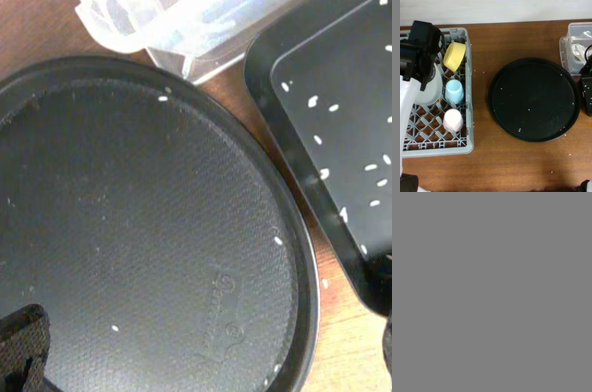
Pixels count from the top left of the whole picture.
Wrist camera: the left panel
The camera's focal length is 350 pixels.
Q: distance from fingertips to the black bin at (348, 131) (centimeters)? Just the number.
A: 17.8
